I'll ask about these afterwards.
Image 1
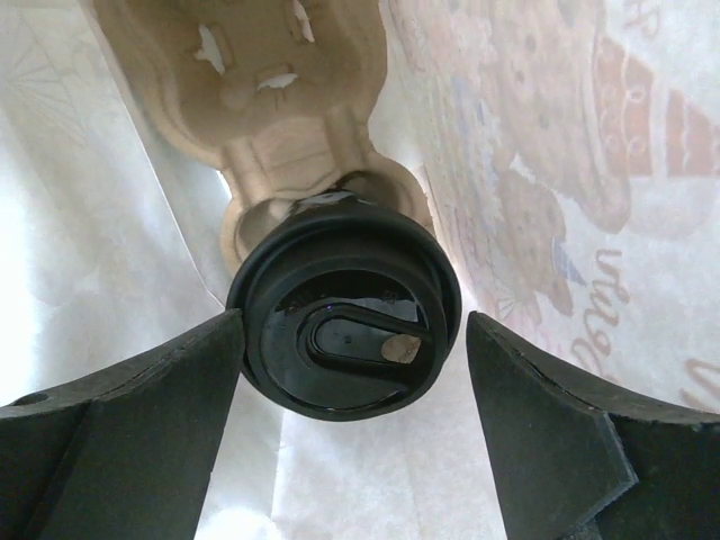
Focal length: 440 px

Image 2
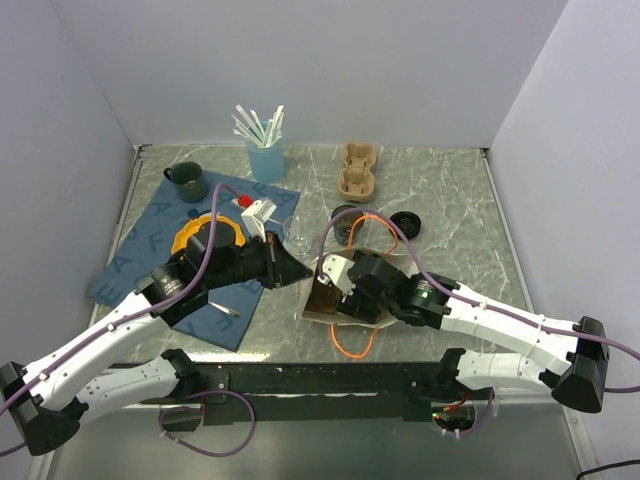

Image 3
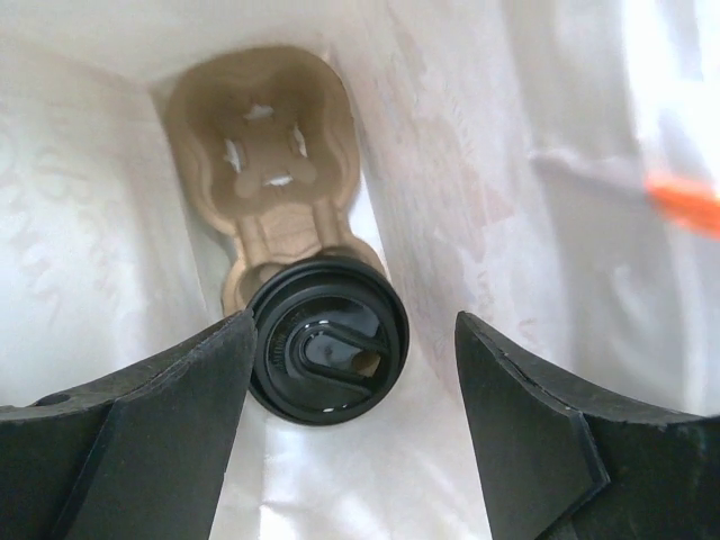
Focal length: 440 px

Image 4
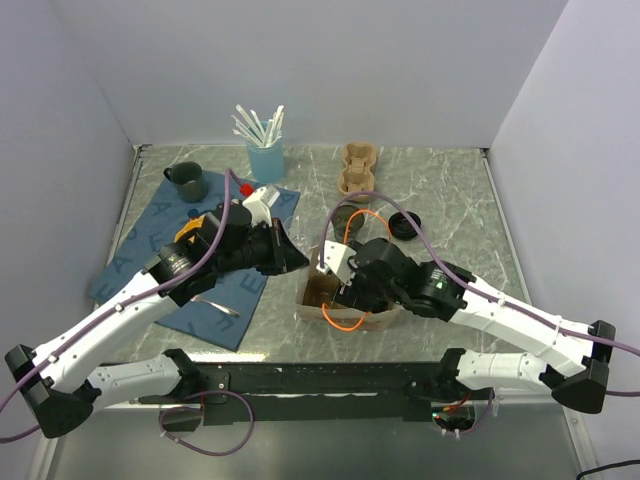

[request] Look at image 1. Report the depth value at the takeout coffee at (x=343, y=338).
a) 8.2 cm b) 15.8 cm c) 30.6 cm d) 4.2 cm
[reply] b
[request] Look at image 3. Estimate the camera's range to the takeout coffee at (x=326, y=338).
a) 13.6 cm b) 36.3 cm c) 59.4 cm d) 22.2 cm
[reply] d
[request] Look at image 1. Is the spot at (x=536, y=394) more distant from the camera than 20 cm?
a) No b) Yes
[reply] a
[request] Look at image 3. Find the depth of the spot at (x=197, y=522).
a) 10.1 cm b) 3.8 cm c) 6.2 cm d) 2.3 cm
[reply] a
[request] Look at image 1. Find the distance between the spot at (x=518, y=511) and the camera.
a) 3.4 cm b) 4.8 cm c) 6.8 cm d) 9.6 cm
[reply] d
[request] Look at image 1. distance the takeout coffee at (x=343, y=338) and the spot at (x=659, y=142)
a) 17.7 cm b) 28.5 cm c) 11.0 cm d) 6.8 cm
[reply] c
